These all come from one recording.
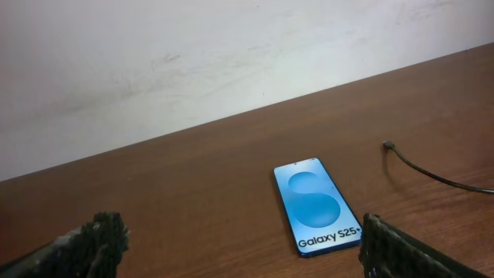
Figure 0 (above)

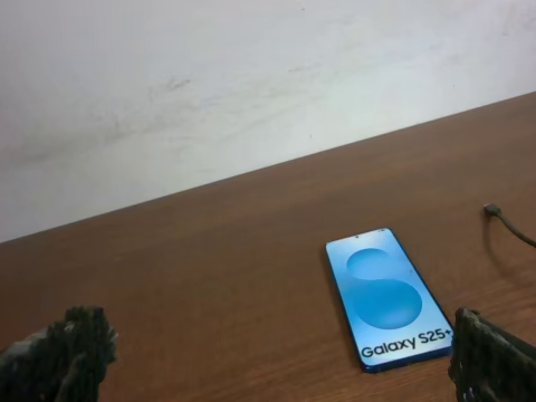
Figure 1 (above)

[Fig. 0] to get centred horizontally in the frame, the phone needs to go left.
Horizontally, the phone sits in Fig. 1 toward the right.
